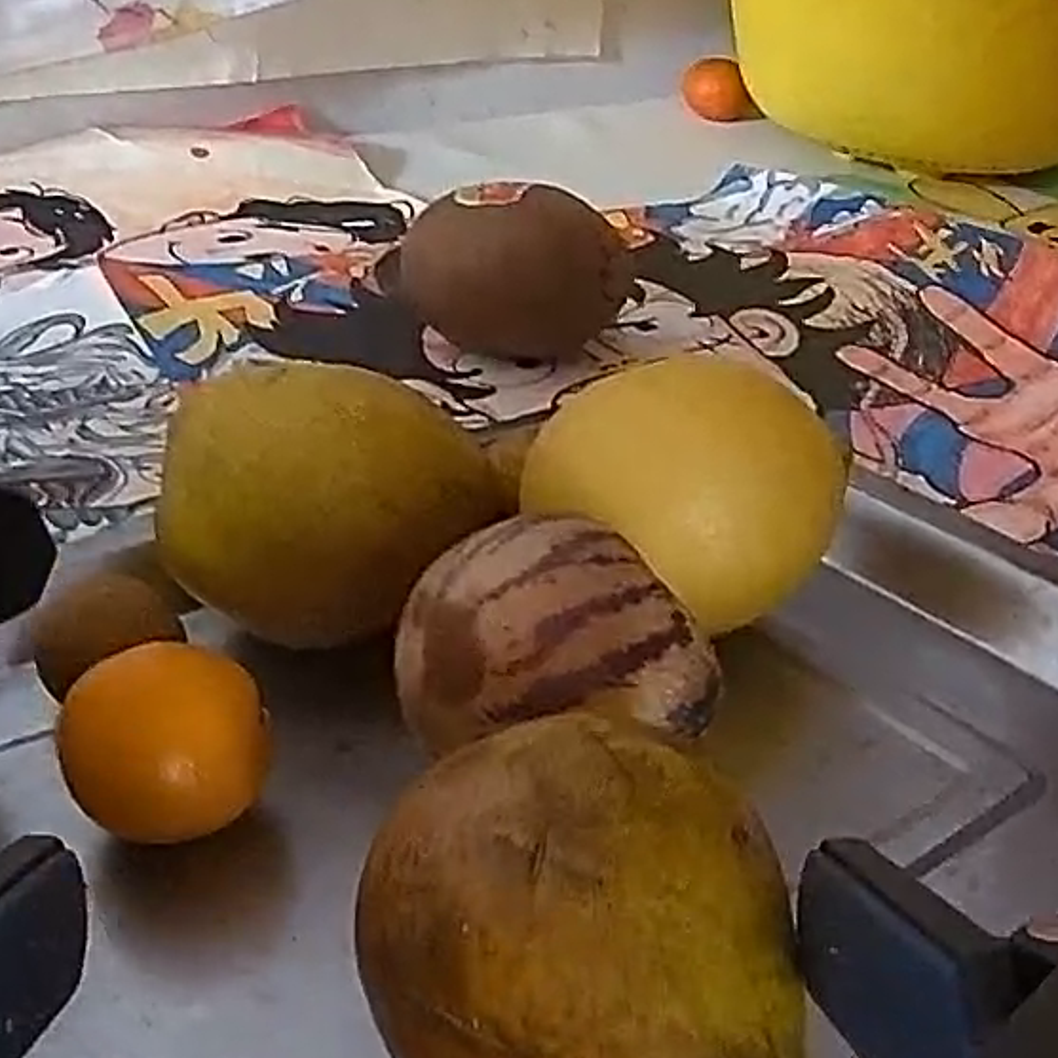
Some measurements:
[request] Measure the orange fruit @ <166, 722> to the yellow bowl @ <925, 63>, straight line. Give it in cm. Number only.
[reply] 44
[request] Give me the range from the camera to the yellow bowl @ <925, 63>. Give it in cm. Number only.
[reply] 52
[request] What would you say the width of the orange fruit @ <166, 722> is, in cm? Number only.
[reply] 3
